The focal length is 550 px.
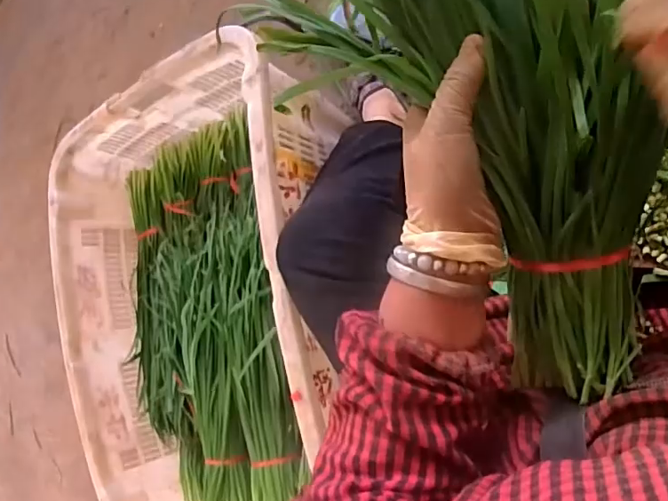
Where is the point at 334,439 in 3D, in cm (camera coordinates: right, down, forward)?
(-0.3, 12.4, 35.0)

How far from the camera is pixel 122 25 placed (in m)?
1.415

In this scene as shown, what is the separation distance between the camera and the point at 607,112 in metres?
0.264

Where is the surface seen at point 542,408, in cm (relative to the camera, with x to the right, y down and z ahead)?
(14.4, 11.1, 35.0)

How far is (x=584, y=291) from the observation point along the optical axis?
31.8cm

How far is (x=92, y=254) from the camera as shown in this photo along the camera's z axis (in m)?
0.907

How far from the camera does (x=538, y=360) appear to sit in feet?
1.174

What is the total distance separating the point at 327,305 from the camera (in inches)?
20.27

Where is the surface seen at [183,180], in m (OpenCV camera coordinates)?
(-0.264, -0.123, 0.912)

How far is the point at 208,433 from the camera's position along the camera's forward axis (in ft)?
2.468

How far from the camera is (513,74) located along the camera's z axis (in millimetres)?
284

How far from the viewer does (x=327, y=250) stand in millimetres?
515
